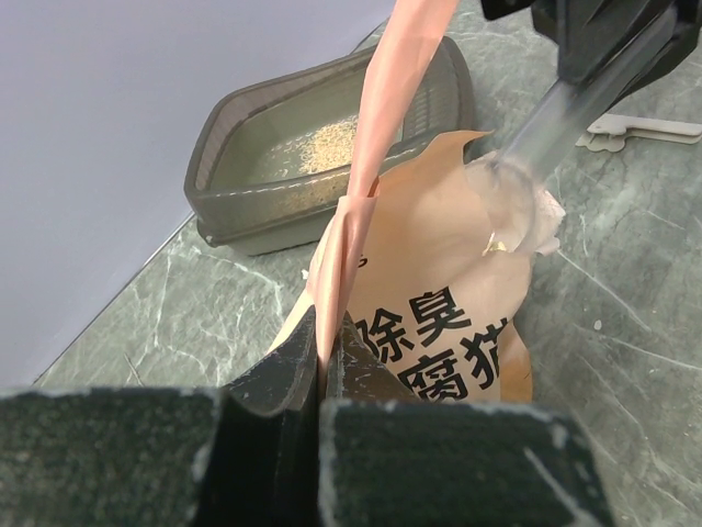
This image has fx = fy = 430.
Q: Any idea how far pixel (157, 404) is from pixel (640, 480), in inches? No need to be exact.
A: 13 in
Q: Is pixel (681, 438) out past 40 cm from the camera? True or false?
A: false
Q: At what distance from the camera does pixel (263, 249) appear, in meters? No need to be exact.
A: 0.53 m
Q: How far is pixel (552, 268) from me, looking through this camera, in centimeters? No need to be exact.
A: 37 cm
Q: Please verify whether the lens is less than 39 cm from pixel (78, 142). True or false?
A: false
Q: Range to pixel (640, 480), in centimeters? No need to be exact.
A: 26 cm
